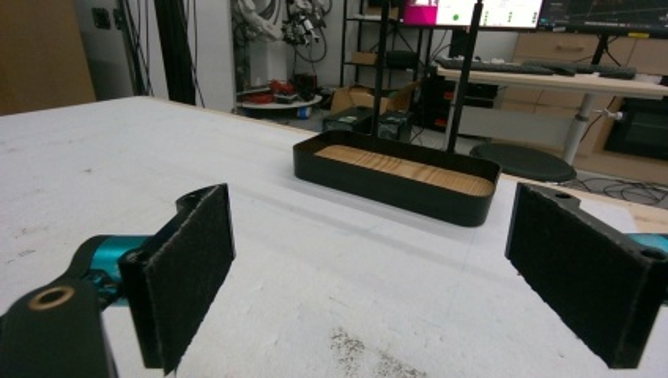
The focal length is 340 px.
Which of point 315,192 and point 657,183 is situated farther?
point 657,183

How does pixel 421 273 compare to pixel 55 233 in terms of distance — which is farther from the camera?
pixel 55 233

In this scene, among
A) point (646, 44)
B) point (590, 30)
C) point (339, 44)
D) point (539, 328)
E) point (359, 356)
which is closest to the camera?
point (359, 356)

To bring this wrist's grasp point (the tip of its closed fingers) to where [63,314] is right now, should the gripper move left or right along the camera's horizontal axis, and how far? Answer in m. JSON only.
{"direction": "left", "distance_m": 0.050}

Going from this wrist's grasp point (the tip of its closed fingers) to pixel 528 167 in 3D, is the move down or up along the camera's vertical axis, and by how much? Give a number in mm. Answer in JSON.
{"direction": "up", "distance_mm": 69}

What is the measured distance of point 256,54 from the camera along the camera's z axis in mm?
2968

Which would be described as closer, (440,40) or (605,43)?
(605,43)

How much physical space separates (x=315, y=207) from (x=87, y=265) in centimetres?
24.1

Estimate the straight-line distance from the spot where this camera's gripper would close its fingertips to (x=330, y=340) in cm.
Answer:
10.0

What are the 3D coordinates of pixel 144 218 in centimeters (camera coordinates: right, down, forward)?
(-15.5, 2.4, 27.9)

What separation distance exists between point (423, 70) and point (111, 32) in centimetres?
229.5

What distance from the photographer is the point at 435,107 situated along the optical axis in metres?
2.733

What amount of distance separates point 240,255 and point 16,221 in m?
0.185

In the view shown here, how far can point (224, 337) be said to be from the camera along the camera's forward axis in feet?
0.584

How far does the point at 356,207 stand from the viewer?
31.0 cm

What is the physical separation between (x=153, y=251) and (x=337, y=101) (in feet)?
9.270

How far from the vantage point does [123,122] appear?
519 mm

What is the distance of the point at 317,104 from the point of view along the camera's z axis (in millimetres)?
3212

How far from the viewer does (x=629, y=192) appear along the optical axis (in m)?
1.923

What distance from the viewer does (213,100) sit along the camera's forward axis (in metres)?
2.283

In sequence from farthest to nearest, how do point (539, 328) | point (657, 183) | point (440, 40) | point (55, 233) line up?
1. point (440, 40)
2. point (657, 183)
3. point (55, 233)
4. point (539, 328)

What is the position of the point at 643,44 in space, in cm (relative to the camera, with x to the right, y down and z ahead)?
(167.9, -77.8, 184.7)

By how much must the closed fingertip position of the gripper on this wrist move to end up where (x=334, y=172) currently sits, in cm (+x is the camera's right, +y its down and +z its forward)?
(-0.8, -2.2, 22.2)

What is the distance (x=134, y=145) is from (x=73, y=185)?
115 millimetres

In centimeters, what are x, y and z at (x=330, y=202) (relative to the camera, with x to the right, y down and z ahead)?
(-0.3, 1.3, 31.7)

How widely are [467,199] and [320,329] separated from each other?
16.3 cm

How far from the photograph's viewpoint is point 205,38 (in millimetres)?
2106
